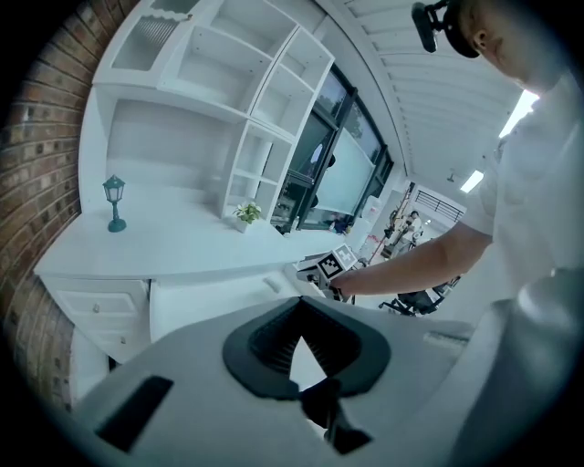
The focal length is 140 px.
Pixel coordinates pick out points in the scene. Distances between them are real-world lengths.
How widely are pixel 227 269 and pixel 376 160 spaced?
3.446m

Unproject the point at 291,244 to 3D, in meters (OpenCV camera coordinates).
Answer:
(-0.015, 0.068, 0.717)

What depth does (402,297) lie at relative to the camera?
1.335 m

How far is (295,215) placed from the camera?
192.0 cm

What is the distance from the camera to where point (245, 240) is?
0.596m

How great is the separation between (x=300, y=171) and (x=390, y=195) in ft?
9.710

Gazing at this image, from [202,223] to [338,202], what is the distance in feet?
7.515

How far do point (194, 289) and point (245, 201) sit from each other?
67.4 cm

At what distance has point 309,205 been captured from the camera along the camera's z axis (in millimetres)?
1908

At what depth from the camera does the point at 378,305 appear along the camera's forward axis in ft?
5.381

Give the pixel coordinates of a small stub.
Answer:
(271, 285)

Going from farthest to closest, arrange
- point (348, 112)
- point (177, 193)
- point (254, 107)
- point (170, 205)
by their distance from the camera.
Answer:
point (348, 112)
point (177, 193)
point (170, 205)
point (254, 107)

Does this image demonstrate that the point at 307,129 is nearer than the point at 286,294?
No

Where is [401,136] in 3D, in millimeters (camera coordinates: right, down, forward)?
(2116, -1905, 1992)

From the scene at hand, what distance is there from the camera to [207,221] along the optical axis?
0.601 meters

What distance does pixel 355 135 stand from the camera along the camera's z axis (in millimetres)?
1831

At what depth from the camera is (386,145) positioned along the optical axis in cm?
243.4

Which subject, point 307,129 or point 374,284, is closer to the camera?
point 374,284
